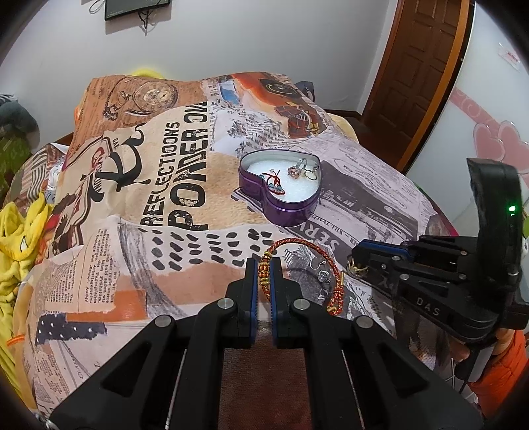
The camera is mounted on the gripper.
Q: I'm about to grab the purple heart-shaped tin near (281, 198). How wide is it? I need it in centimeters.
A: 9.2 cm
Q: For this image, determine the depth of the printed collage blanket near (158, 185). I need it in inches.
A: 8.8 in
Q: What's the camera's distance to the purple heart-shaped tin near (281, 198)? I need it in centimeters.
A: 20.7 cm
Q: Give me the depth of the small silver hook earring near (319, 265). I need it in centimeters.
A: 18.3 cm
